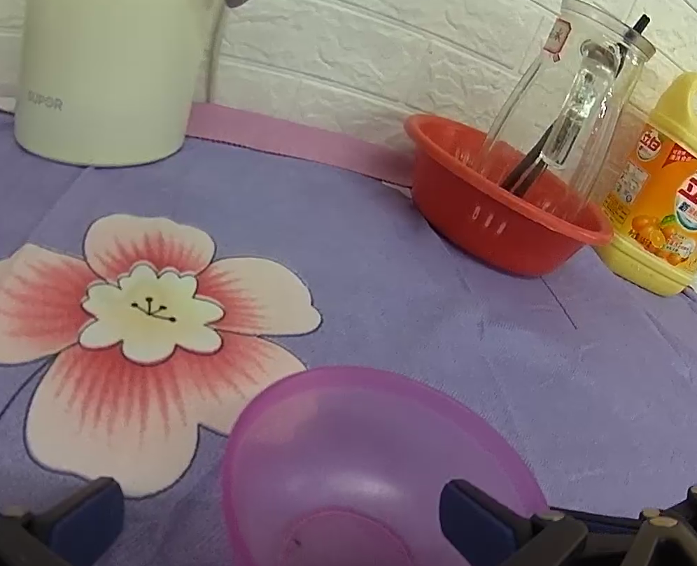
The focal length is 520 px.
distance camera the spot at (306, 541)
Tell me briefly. From where the picture was taken, the spot at (306, 541) is about 14.3 cm away.
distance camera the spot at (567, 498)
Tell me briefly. From where the picture was taken, the spot at (567, 498) is about 21.2 cm away.
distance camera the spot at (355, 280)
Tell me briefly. From where the picture was taken, the spot at (355, 280) is about 29.1 cm away.
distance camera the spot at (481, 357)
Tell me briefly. From where the picture was taken, the spot at (481, 357) is about 27.4 cm away.
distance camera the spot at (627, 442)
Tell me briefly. From where the picture was taken, the spot at (627, 442) is about 26.6 cm away.
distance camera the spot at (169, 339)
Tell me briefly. From where the picture was taken, the spot at (169, 339) is about 20.3 cm away.
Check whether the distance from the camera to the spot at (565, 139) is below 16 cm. No.
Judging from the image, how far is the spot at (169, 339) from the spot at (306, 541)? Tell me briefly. The distance from the spot at (169, 339) to the spot at (306, 541) is 10.2 cm.
